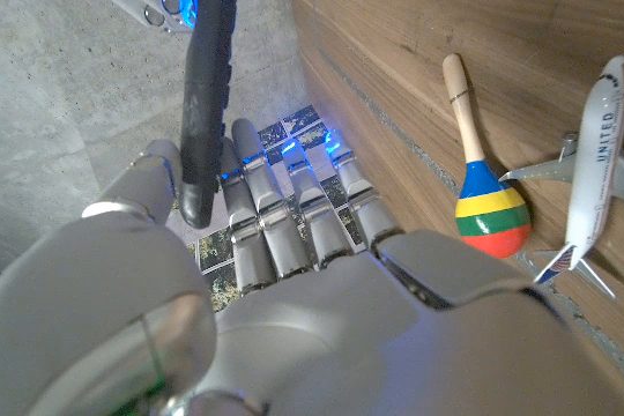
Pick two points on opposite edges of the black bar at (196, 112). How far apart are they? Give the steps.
Actual size ≈ 1.8 cm
Edges: (182, 111), (221, 114)
Apparent size = √((221 - 182)² + (114 - 111)²) = 39 px
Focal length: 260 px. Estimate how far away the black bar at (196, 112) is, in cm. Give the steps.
Depth = focal length × actual size / apparent size = 260 × 1.8 / 39 = 12.0 cm
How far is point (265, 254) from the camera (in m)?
0.12
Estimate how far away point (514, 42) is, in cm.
20.0
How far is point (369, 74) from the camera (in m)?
0.45
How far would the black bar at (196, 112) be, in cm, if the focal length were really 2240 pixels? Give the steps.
Depth = focal length × actual size / apparent size = 2240 × 1.8 / 39 = 103.4 cm
